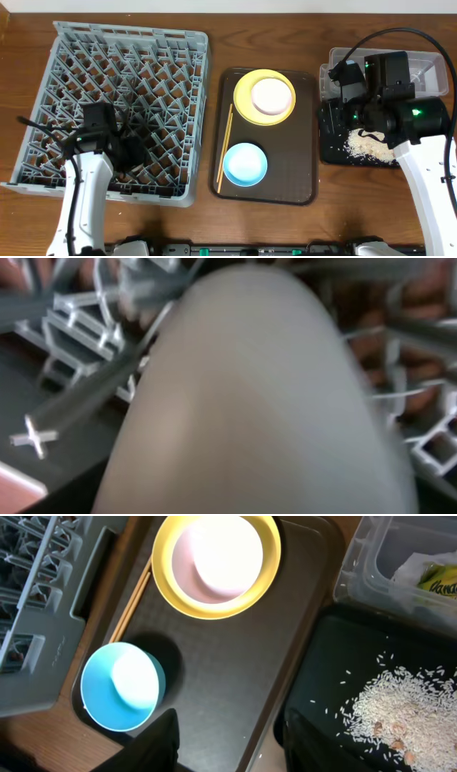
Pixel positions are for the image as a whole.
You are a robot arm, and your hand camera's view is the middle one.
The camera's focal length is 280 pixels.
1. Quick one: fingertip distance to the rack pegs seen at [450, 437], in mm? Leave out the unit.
163
